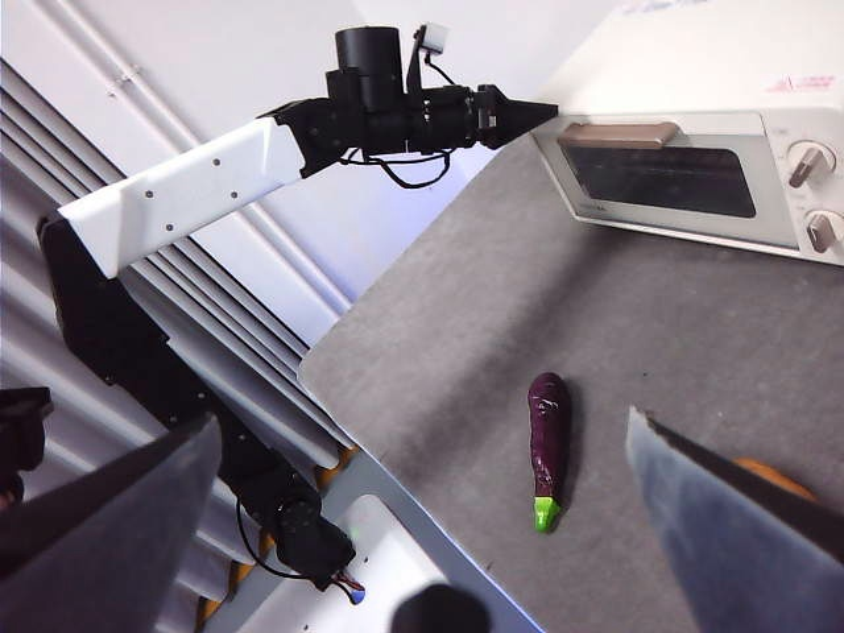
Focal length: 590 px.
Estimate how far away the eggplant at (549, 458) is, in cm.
60.9
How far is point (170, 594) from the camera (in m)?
0.076
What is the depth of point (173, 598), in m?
0.077
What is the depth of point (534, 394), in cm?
62.9
